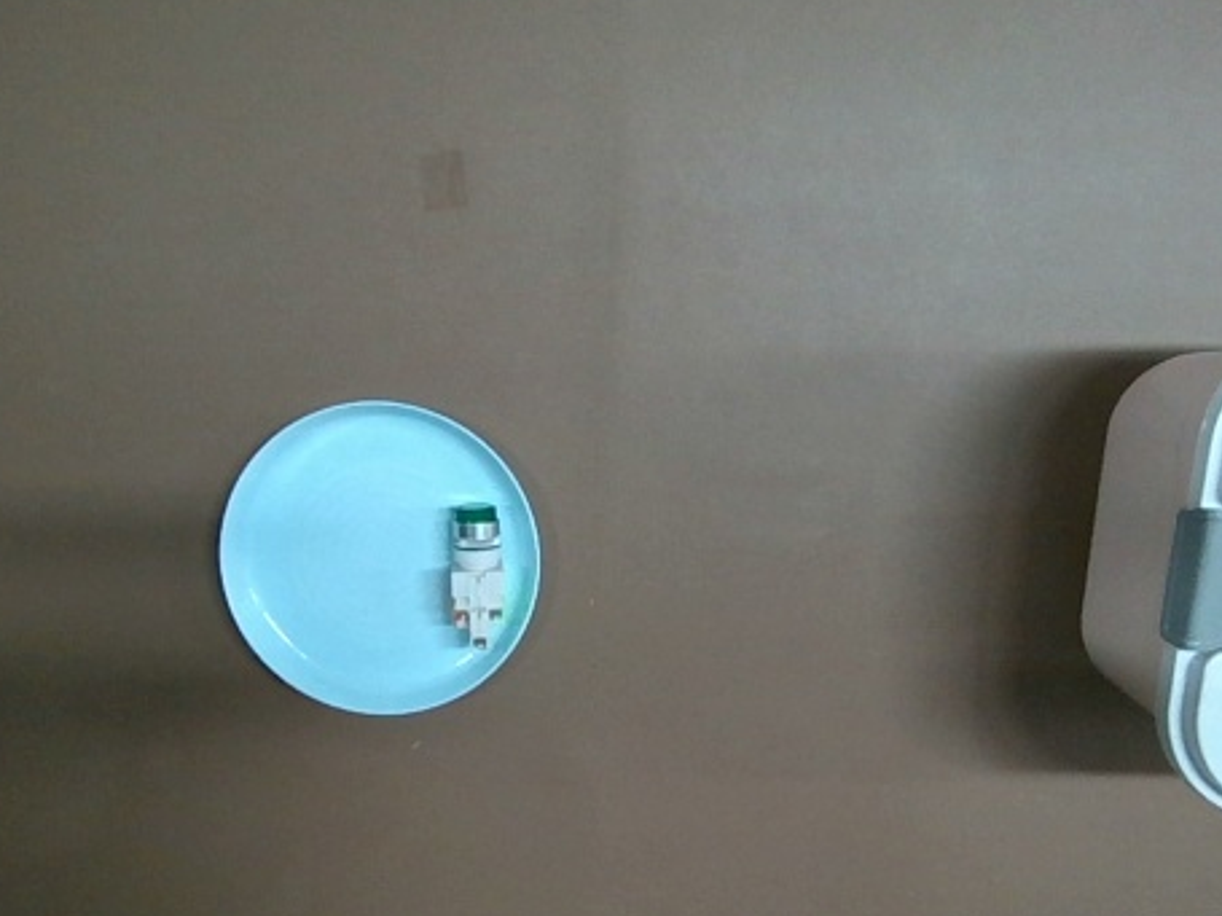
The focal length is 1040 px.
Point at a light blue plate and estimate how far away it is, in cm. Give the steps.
Location: (337, 533)
Endpoints: (221, 557), (538, 557)
Apparent size = 538 - 221 = 317 px
Physical size: about 18.4 cm
Depth = focal length * physical size / apparent size = 1040 * 18.4 / 317 = 60.4 cm
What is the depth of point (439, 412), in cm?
59.6
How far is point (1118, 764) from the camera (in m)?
0.641
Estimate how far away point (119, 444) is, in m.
0.601
